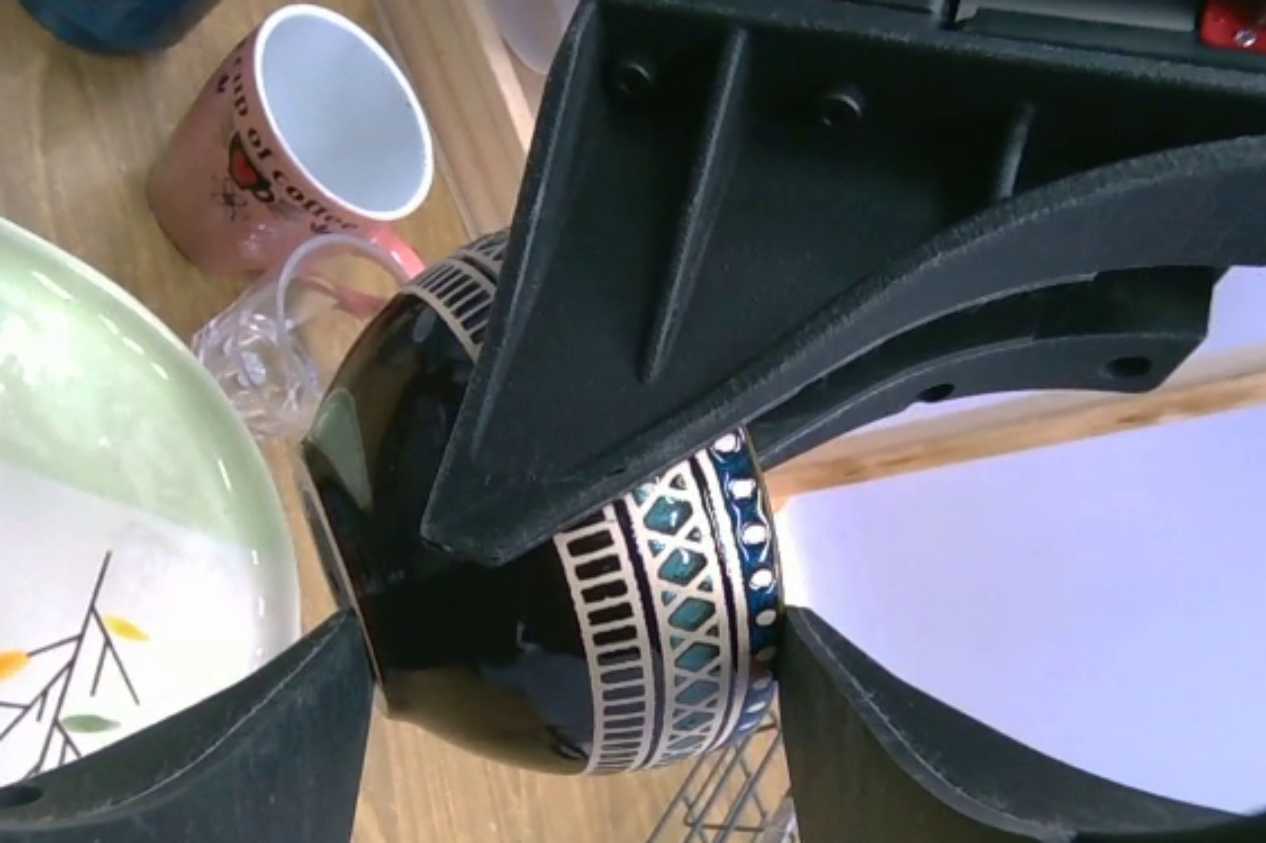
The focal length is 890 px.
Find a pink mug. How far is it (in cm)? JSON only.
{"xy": [329, 97], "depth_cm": 31.0}
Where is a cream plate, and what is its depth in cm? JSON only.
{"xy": [95, 569], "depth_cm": 23.6}
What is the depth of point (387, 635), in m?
0.14
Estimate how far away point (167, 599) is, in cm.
24.9
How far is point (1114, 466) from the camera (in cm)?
56.6
